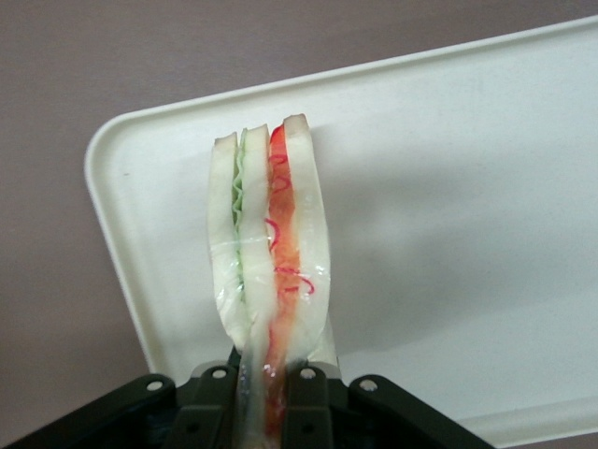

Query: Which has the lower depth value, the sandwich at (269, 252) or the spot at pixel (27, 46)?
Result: sandwich at (269, 252)
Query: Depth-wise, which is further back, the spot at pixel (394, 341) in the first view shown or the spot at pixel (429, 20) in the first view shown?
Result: spot at pixel (394, 341) in the first view shown
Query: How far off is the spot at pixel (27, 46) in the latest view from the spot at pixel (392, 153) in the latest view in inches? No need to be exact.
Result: 9
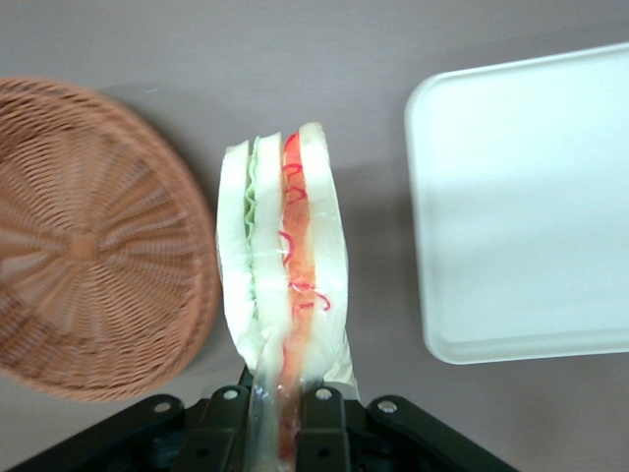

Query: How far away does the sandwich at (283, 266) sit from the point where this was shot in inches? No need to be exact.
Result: 5
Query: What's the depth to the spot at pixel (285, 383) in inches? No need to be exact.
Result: 5
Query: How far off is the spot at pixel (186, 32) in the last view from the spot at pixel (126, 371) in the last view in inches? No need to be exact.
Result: 13
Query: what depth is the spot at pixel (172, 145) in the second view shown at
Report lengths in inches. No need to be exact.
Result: 14
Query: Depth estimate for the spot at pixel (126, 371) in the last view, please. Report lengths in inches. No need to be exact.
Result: 15
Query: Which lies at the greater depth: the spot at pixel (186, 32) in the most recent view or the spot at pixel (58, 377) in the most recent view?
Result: spot at pixel (58, 377) in the most recent view
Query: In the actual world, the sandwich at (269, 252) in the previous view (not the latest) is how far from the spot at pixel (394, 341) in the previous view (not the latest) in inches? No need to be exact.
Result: 6
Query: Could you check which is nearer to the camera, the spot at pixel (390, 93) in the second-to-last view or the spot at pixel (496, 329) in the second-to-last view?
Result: spot at pixel (390, 93) in the second-to-last view
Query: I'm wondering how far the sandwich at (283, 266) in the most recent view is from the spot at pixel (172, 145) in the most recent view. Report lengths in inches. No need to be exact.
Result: 10
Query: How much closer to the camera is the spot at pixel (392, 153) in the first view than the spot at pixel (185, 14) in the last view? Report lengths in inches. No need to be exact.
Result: 4
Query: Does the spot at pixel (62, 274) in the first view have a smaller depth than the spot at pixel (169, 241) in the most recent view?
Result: Yes
